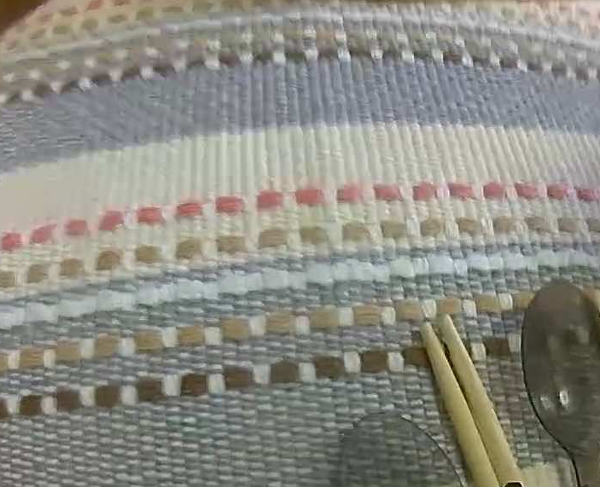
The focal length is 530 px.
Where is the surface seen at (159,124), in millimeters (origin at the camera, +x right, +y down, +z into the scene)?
(-58, -51, 208)

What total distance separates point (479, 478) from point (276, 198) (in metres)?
0.120

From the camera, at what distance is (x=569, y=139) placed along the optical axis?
21.4cm

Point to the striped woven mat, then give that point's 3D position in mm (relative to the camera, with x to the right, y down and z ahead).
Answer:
(195,166), at (-40, -30, 198)

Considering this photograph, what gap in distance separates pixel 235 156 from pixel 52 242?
7.6cm

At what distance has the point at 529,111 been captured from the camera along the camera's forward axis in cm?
22.0

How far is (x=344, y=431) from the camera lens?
153 millimetres

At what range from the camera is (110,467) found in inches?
5.76

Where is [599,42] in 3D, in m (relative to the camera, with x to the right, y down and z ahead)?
(0.161, -0.128, 0.253)

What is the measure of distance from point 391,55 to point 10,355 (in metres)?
0.198

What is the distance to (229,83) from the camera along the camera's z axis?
0.719ft

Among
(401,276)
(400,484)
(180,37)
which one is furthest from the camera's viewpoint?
(180,37)

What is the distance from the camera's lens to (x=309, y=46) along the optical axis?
0.760 ft

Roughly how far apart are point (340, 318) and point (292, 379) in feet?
0.085

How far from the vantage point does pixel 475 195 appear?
0.196 metres

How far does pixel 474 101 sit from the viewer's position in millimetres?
220

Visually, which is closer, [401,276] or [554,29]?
[401,276]

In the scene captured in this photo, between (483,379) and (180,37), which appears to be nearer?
(483,379)
